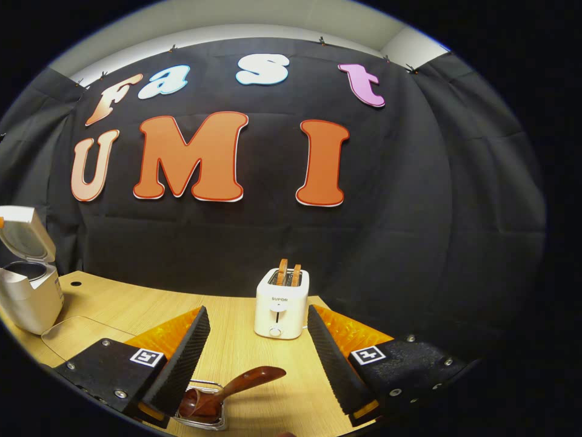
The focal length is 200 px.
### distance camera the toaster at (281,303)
Approximately 43.5 centimeters

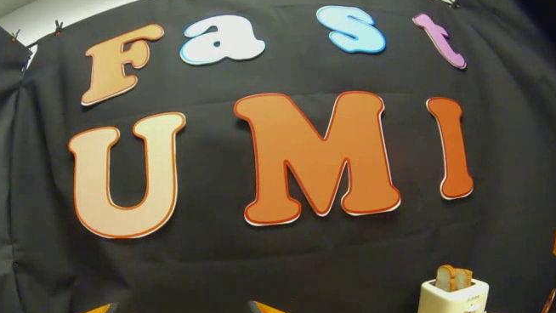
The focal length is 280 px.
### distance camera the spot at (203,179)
Approximately 37.8 centimeters

